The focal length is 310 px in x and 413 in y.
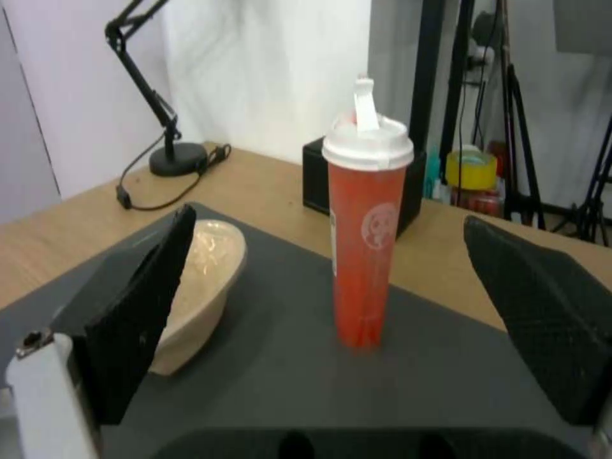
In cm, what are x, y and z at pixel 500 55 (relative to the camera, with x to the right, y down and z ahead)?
(129.5, -87.4, 205.1)

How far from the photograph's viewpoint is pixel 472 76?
146.4 centimetres

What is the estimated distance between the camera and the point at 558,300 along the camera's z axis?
0.251 feet

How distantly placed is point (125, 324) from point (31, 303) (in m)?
0.478

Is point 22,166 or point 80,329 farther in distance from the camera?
point 22,166

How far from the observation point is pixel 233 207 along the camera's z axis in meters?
0.638

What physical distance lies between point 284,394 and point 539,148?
2.636 metres

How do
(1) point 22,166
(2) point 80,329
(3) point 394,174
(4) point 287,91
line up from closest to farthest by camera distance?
(2) point 80,329, (3) point 394,174, (4) point 287,91, (1) point 22,166

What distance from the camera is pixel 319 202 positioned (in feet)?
1.992

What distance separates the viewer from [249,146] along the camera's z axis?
2.964 ft

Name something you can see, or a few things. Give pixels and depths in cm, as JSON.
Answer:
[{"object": "cup", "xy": [368, 236], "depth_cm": 29.8}]

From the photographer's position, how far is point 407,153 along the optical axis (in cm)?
28.0

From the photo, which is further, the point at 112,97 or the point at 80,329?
the point at 112,97

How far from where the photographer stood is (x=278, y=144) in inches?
33.00

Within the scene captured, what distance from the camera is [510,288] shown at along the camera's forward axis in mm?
95

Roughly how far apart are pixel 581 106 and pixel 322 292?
2481 mm

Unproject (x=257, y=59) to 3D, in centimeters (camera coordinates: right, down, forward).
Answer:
(-12.6, -32.7, 79.6)

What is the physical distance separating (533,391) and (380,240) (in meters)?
0.200
